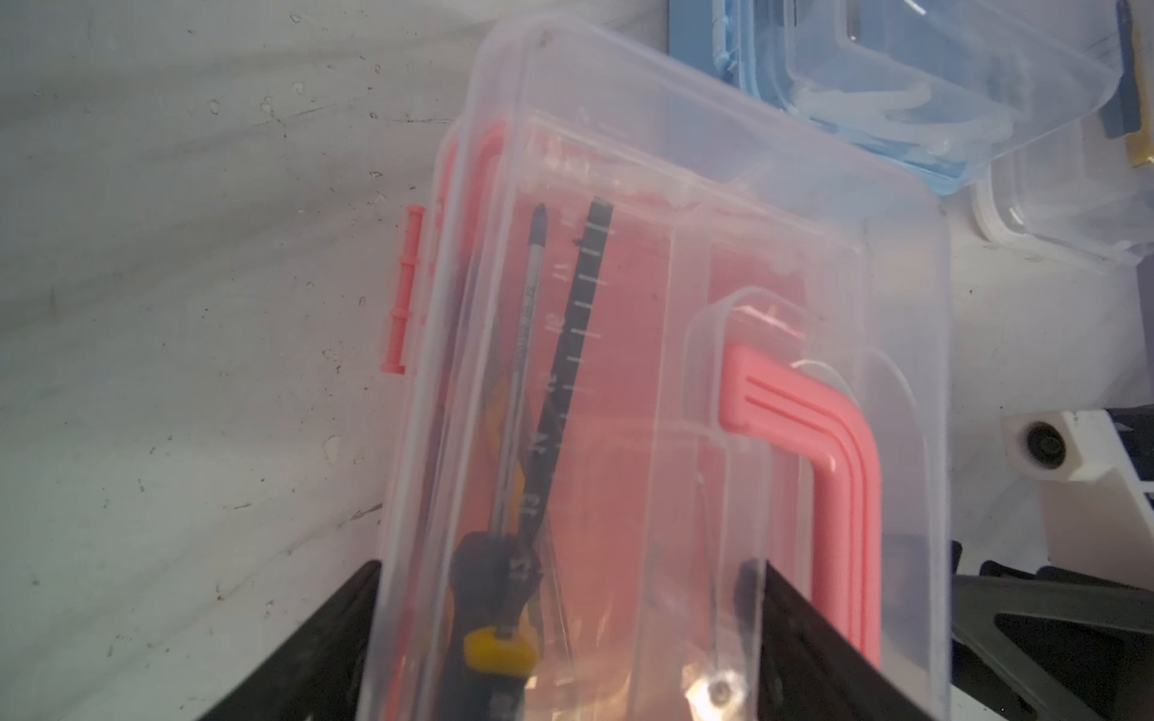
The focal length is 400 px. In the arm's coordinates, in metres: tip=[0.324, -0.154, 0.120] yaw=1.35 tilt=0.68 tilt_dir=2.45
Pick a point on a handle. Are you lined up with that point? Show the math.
Handle: pixel (829, 449)
Going straight down, the gripper lands at: (494, 495)
Gap right in the image ≈ 0.056 m
Gap up in the image ≈ 0.029 m
Image right, in the arm's axes = (cos(yaw), sin(yaw)) = (cos(1.35), sin(1.35)) = (0.219, 0.976)
Image up, in the arm's axes = (-sin(yaw), cos(yaw)) = (-0.976, 0.219)
Move = gap right * image right + gap up * image up = 0.056 * (0.219, 0.976) + 0.029 * (-0.976, 0.219) = (-0.016, 0.061) m
New position = tip + move = (0.324, -0.154) + (-0.016, 0.061) = (0.308, -0.093) m
Distance to move = sqrt((-0.016)^2 + 0.061^2) = 0.063 m
Lined up (within 0.02 m)? 0.063 >= 0.02, so no
